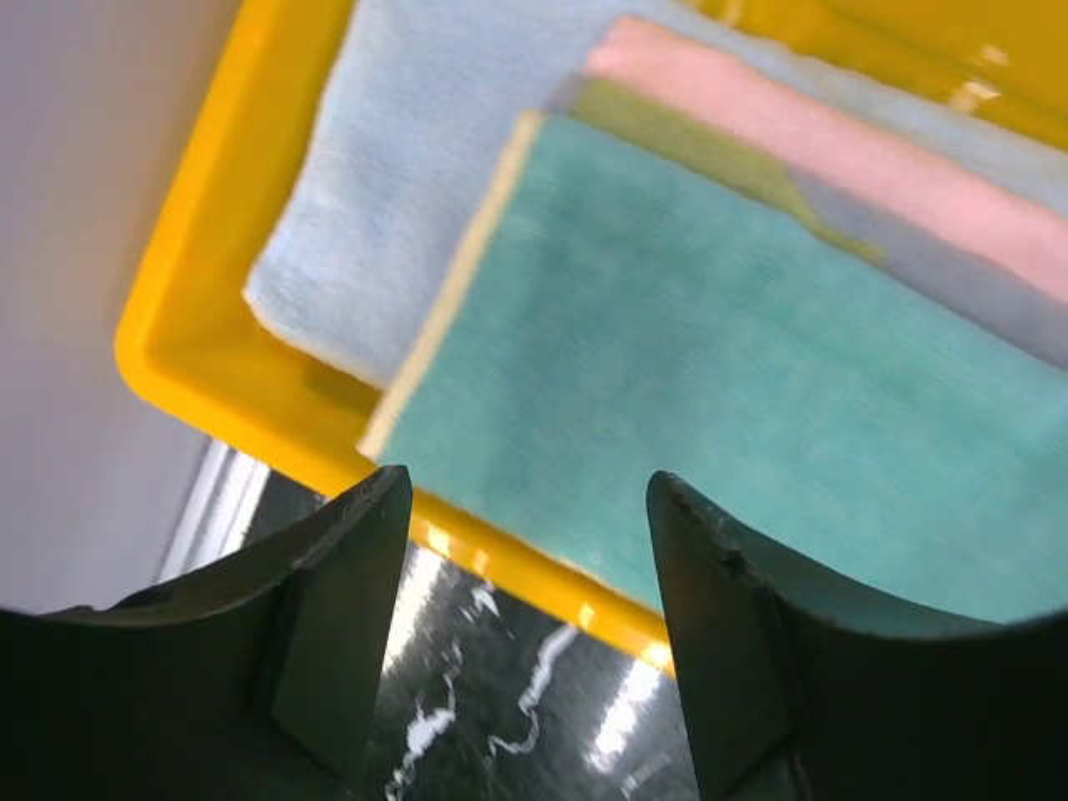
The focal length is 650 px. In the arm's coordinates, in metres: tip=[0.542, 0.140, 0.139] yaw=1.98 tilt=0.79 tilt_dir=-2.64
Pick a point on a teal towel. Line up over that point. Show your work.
Teal towel: pixel (646, 321)
Going straight down, the gripper lands at: (544, 455)
Offset right in the image ≈ 0.030 m
Offset up in the image ≈ 0.042 m
Image right, in the arm's axes = (cos(yaw), sin(yaw)) = (cos(1.98), sin(1.98)) = (-0.398, 0.917)
Image up, in the arm's axes = (-sin(yaw), cos(yaw)) = (-0.917, -0.398)
Move = offset right × image right + offset up × image up = 0.030 × (-0.398, 0.917) + 0.042 × (-0.917, -0.398) = (-0.050, 0.011) m
Goal = tip + move = (0.542, 0.140) + (-0.050, 0.011) = (0.492, 0.151) m
Length of the move = √((-0.050)² + 0.011²) = 0.051 m
Already lined up (within 0.02 m)? 0.051 ≥ 0.02, so no
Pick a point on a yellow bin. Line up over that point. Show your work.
Yellow bin: pixel (194, 354)
Going straight down, the gripper lands at: (544, 455)
Offset right in the image ≈ -0.127 m
Offset up in the image ≈ 0.030 m
Image right, in the arm's axes = (cos(yaw), sin(yaw)) = (cos(1.98), sin(1.98)) = (-0.398, 0.917)
Image up, in the arm's axes = (-sin(yaw), cos(yaw)) = (-0.917, -0.398)
Move = offset right × image right + offset up × image up = -0.127 × (-0.398, 0.917) + 0.030 × (-0.917, -0.398) = (0.023, -0.128) m
Goal = tip + move = (0.542, 0.140) + (0.023, -0.128) = (0.565, 0.012) m
Length of the move = √(0.023² + (-0.128)²) = 0.130 m
Already lined up (within 0.02 m)? 0.130 ≥ 0.02, so no
